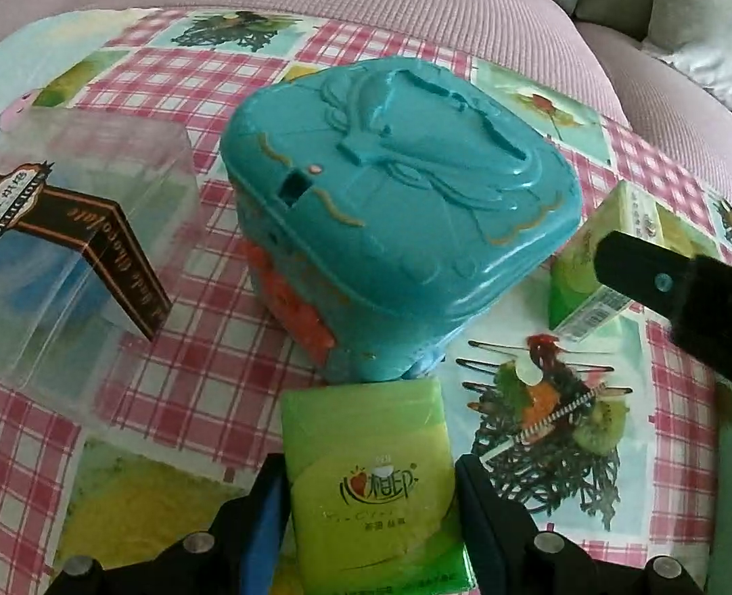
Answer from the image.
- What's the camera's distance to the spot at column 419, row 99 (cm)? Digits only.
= 9.9
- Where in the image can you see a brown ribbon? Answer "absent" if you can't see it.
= column 80, row 214
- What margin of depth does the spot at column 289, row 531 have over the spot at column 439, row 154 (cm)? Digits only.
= 3.0
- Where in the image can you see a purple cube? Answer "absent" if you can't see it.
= absent
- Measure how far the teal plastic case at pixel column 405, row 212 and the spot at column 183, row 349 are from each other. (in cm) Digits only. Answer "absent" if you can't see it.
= 10.6
